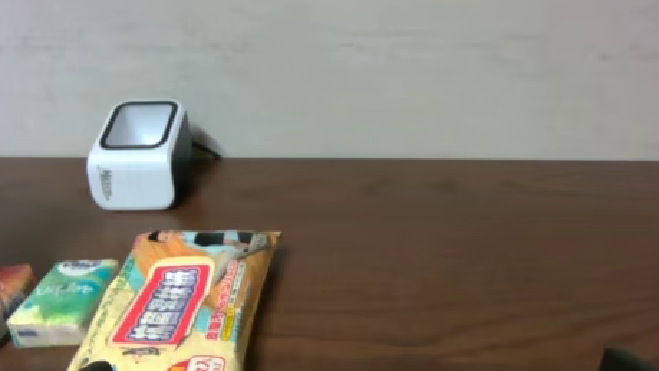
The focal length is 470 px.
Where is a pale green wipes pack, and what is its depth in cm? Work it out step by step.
Pixel: (48, 324)
Opposite edges: (31, 345), (105, 259)
Apparent size = sqrt((105 - 31)**2 + (345 - 259)**2) = 113 px
Actual size ~ 7.8 cm
Depth = focal length * actual size / apparent size = 470 * 7.8 / 113 = 32.4 cm
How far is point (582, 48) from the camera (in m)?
0.54
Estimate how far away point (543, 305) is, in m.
0.36
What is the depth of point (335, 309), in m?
0.36
